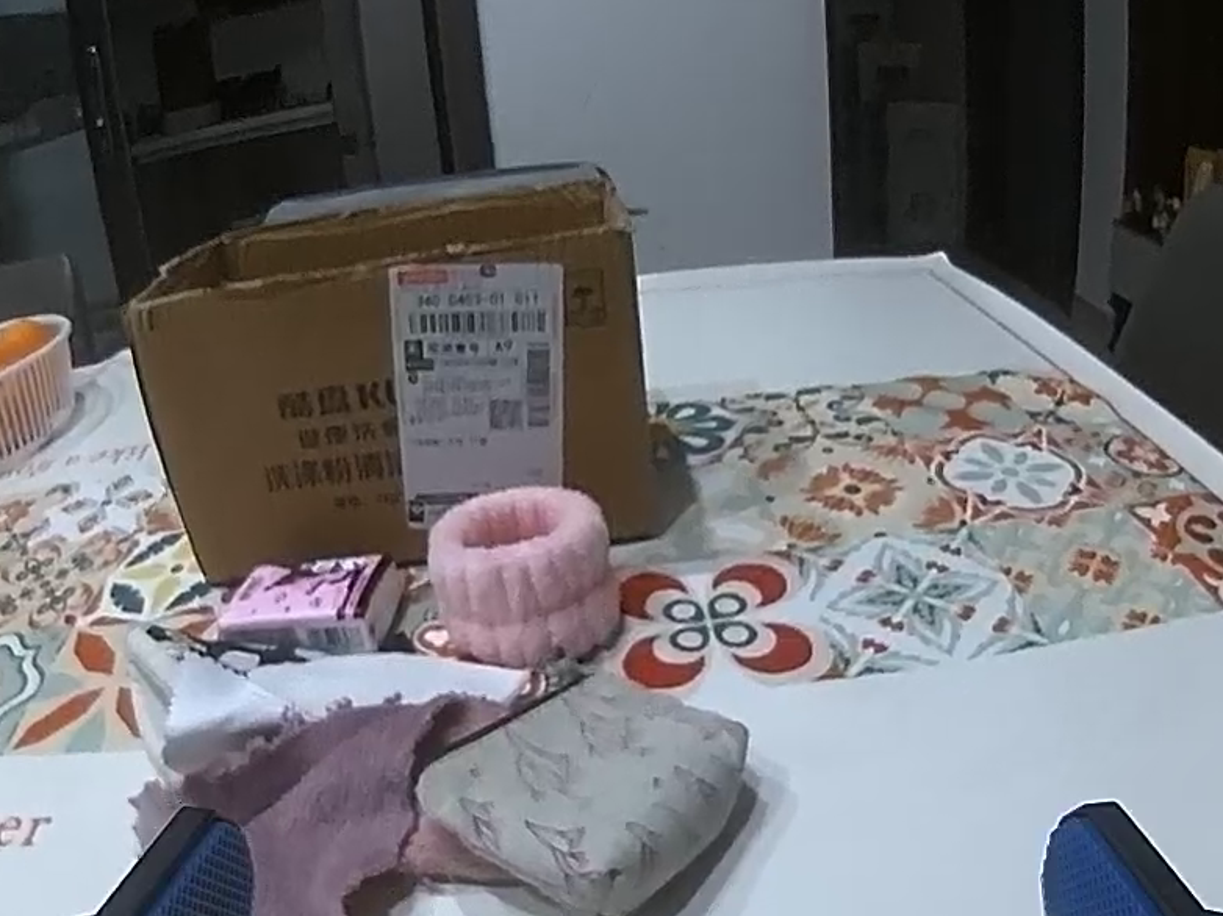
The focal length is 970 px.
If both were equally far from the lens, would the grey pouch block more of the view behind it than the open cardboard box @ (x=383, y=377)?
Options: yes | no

no

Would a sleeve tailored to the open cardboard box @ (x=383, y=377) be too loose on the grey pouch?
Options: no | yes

yes

